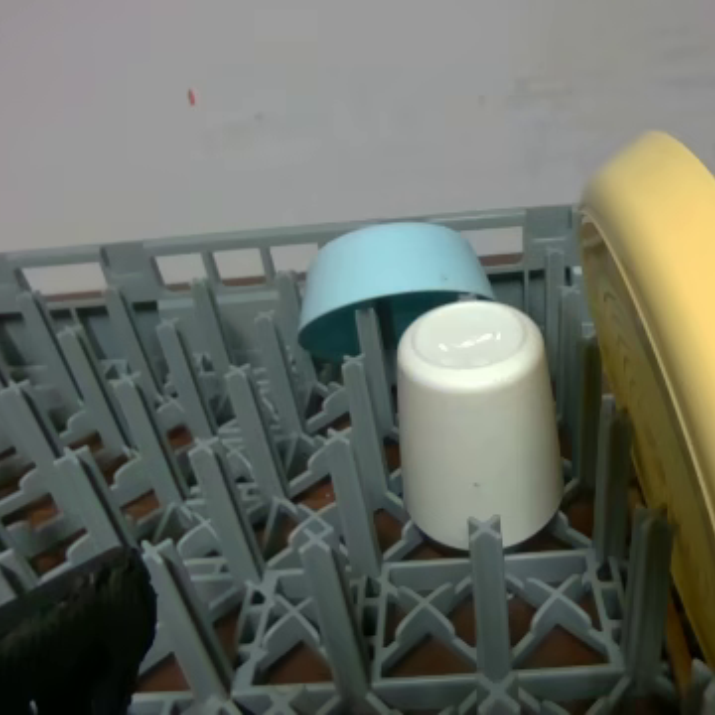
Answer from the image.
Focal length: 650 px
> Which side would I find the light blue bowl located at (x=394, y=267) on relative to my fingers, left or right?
Left.
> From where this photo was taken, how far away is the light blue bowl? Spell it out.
Thirty-three centimetres.
